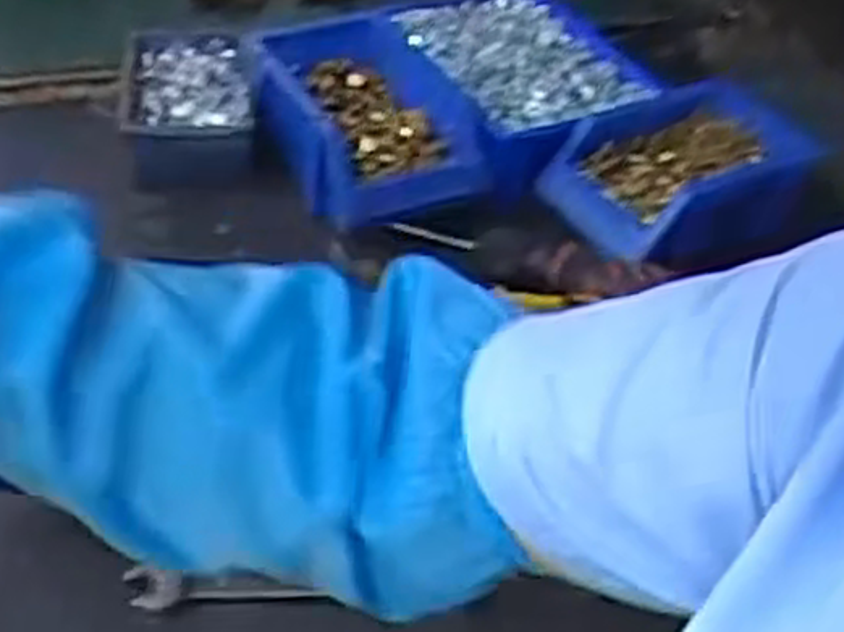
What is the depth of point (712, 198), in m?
0.812
